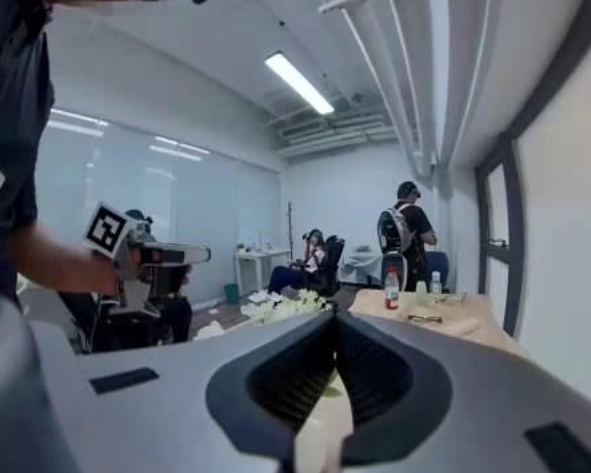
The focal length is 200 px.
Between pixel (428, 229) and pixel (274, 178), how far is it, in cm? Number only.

307

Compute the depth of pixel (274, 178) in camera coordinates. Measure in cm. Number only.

393

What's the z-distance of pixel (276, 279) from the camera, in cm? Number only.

267

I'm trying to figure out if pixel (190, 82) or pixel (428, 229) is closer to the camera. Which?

pixel (428, 229)

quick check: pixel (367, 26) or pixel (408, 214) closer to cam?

pixel (367, 26)

